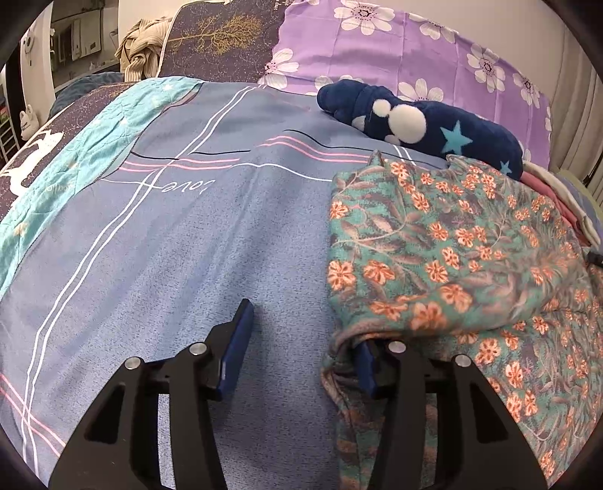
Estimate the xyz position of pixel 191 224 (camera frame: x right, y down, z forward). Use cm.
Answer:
(-8.2, -1.6, 16.3)

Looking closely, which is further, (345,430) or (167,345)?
(167,345)

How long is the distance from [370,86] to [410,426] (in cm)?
41.8

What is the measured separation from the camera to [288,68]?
0.644 meters

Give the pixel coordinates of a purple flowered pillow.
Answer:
(396, 49)

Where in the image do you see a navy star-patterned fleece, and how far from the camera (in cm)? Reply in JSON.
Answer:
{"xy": [433, 124], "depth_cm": 26.6}

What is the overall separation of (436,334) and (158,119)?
1.454 feet

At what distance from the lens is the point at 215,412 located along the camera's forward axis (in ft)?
0.266

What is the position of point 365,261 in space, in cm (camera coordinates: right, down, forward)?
(3.7, 0.9, 12.6)

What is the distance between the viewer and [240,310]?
0.344 feet

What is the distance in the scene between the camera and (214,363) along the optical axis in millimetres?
71

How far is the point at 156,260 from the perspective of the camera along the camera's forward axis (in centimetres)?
14.4

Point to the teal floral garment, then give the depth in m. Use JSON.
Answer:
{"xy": [471, 256], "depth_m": 0.138}

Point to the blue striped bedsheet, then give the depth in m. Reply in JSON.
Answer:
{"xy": [189, 245], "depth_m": 0.150}

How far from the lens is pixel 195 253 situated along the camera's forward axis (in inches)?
5.69

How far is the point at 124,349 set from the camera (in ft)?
0.324

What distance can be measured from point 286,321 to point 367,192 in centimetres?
11.1

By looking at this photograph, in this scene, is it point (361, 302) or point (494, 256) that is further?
point (494, 256)

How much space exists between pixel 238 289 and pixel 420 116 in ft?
1.104

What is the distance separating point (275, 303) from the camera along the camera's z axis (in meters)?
0.121

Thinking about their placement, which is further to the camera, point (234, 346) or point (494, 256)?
point (494, 256)
